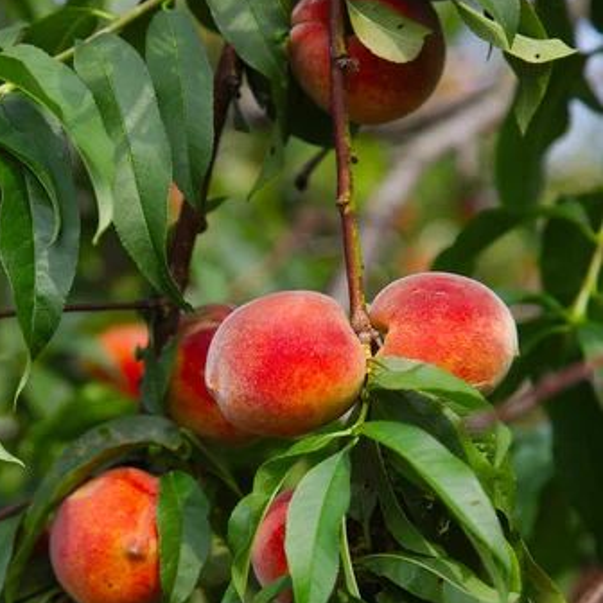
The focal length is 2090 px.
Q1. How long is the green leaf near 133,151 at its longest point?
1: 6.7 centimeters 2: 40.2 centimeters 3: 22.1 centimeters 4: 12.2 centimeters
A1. 4

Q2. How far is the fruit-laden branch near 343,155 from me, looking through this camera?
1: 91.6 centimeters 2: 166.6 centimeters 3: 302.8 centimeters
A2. 1

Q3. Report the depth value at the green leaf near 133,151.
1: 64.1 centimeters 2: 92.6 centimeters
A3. 2

